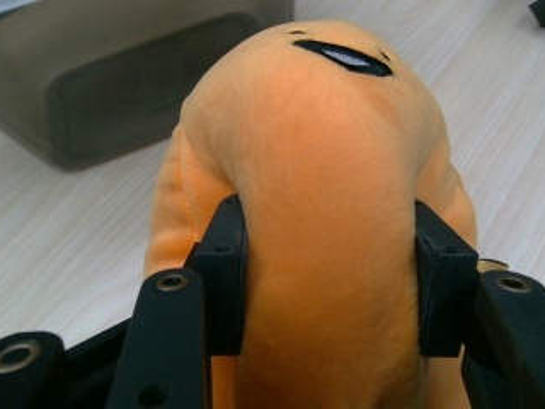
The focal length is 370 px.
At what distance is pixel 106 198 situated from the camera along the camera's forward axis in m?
0.26

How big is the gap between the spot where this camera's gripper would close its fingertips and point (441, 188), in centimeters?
4.2

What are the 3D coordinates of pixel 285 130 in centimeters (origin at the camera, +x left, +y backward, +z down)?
(-0.3, -8.1, -1.6)

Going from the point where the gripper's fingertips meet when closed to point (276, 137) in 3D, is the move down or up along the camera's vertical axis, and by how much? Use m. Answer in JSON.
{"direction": "up", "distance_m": 0.022}

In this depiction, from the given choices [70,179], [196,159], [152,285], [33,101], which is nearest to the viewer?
[152,285]

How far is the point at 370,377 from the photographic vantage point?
0.08m

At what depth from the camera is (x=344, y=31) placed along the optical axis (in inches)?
4.19

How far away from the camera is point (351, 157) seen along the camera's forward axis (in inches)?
3.07

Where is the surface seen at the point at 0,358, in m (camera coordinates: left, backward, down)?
(0.042, -0.058, 0.024)

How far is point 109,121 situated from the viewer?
0.805 feet

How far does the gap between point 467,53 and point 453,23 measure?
0.129 feet

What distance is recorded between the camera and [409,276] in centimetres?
7.9

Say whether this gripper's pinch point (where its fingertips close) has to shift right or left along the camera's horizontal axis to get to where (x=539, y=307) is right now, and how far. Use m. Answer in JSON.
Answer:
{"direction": "right", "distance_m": 0.031}

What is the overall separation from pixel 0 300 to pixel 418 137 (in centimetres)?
25.4

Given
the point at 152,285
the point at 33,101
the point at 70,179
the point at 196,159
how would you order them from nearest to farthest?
the point at 152,285, the point at 196,159, the point at 33,101, the point at 70,179

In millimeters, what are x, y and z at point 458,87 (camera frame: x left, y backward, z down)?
(-136, -263, -85)

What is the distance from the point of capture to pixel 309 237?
0.08 metres

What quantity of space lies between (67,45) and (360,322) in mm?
198

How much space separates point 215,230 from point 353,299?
3.3 cm

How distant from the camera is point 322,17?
325mm

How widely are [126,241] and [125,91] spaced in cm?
9.3

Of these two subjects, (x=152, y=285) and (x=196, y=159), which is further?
(x=196, y=159)

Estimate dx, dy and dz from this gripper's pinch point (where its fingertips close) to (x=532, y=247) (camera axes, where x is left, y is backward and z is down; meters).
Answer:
(-0.130, -0.085, 0.017)

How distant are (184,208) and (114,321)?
0.443 feet

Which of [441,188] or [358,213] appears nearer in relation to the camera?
[358,213]

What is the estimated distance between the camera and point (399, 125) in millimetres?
86

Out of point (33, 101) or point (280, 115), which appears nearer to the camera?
point (280, 115)
